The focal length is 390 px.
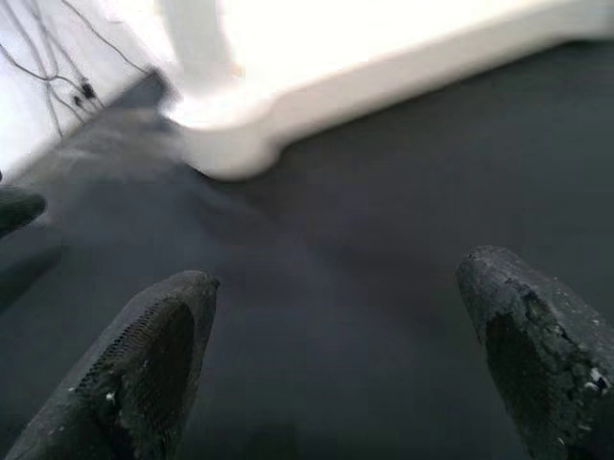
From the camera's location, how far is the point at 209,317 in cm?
9.1

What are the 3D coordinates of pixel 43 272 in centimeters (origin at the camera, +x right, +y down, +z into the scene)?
(-13.5, 2.4, 19.8)

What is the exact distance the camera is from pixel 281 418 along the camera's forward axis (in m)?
0.131

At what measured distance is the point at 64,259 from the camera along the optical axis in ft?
0.675

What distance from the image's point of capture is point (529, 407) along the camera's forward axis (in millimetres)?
74

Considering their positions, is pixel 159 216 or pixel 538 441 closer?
pixel 538 441

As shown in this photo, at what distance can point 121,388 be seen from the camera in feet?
0.216

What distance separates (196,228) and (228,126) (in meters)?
0.063

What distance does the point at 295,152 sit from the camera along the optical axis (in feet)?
0.849

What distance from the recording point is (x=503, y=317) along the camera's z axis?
8.0cm

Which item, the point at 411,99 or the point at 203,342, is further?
the point at 411,99

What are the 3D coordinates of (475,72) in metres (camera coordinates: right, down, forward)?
(0.125, -0.115, 0.289)

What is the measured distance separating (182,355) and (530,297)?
0.219 feet

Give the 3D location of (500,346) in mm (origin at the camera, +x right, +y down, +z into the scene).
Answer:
(41, 25, 82)

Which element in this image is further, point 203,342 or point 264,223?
point 264,223

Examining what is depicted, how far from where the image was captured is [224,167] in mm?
241

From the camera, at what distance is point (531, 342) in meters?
0.071

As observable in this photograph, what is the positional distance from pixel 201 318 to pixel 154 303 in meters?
0.012

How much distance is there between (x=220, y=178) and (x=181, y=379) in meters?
0.186

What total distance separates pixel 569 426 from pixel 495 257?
36 mm
